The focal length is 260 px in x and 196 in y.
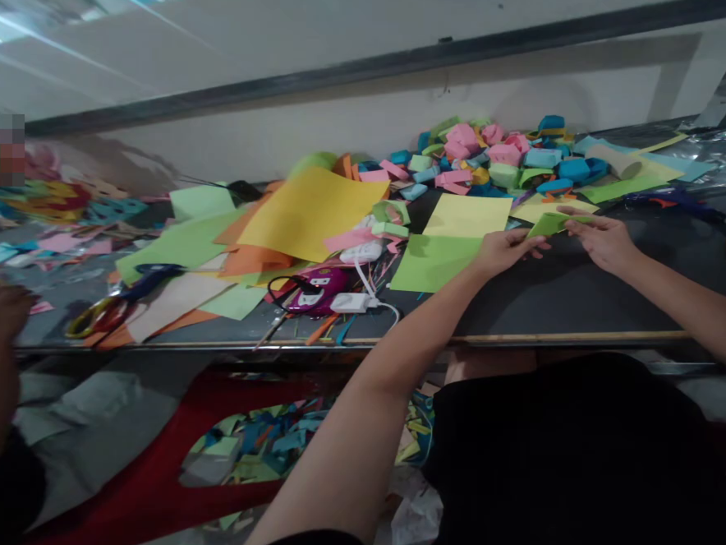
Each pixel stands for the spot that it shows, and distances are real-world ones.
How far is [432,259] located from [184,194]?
2.489ft

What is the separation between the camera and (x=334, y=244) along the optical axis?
1.728 feet

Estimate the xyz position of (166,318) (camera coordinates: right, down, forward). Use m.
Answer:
(-0.325, 0.107, 0.649)

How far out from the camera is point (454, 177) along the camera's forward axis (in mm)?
485

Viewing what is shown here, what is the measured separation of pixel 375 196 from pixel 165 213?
2.347 ft

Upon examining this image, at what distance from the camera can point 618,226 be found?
24.9 centimetres

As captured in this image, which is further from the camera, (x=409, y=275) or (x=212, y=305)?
(x=212, y=305)

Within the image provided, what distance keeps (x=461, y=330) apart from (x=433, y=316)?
63 mm

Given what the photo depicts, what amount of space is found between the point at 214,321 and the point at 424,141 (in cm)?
65.0

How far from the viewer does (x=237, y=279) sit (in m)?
0.644

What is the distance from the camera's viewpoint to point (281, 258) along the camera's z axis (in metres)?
0.582

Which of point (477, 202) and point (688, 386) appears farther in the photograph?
point (688, 386)

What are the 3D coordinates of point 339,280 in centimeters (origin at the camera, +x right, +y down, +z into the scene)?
(-3.5, 1.7, 48.8)

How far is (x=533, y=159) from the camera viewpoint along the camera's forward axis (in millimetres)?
416

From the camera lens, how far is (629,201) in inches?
12.57

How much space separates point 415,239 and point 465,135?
31.0 cm

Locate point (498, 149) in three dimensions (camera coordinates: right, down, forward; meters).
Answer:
(0.255, -0.329, 0.455)

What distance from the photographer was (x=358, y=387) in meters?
0.296

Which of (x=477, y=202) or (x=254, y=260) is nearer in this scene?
(x=477, y=202)

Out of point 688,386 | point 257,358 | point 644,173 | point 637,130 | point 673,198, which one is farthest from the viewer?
point 257,358

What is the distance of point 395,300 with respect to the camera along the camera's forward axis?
427 millimetres

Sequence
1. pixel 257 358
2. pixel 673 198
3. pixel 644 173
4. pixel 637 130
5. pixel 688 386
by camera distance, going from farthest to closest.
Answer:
pixel 257 358 > pixel 688 386 > pixel 637 130 > pixel 644 173 > pixel 673 198

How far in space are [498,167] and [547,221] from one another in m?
0.271
